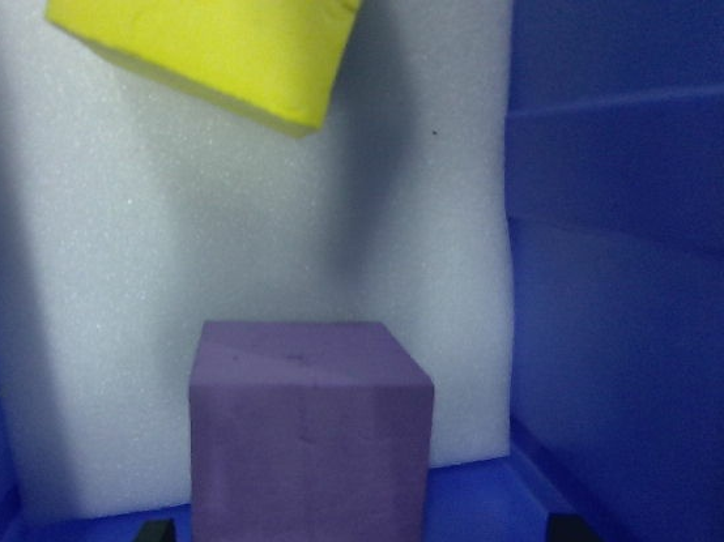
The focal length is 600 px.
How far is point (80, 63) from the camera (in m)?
0.17
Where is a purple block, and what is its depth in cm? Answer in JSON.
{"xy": [309, 477], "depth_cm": 14.8}
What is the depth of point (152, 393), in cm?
20.1
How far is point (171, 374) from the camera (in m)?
0.20
